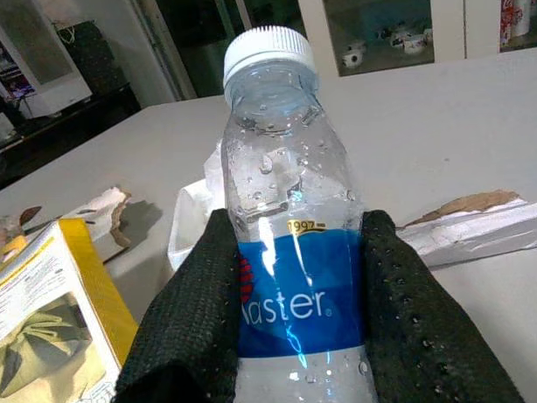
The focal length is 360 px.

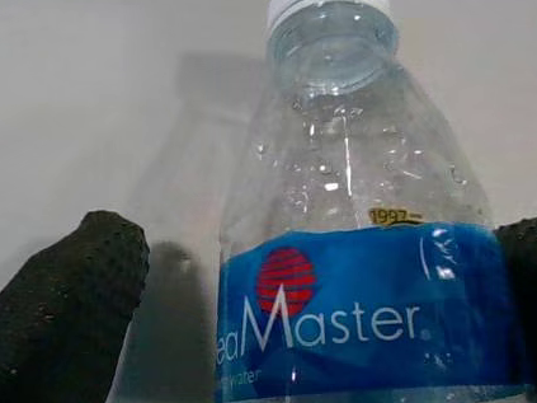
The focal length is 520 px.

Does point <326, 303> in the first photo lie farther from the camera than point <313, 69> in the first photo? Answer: no
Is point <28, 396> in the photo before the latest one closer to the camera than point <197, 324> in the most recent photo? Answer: no
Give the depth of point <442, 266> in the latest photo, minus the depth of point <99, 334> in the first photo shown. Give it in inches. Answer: -3.2
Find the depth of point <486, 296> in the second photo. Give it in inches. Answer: 3.1
